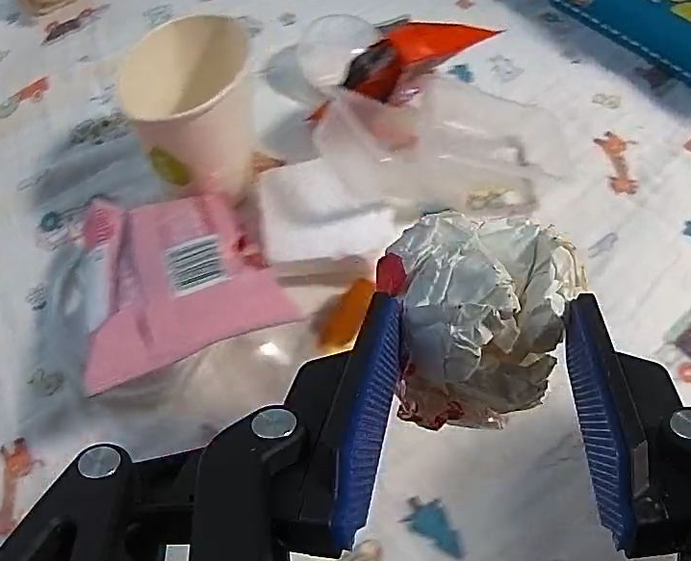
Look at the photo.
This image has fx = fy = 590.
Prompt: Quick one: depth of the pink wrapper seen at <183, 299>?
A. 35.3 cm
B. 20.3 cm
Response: B.

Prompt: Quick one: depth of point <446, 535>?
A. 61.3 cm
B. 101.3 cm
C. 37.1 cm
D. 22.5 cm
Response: D.

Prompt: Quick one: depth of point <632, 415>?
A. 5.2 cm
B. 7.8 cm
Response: B.

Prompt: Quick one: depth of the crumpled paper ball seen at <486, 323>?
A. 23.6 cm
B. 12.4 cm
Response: B.

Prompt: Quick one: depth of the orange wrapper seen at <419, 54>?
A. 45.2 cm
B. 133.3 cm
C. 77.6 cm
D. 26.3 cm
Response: D.

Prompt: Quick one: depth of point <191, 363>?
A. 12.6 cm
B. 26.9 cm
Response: B.

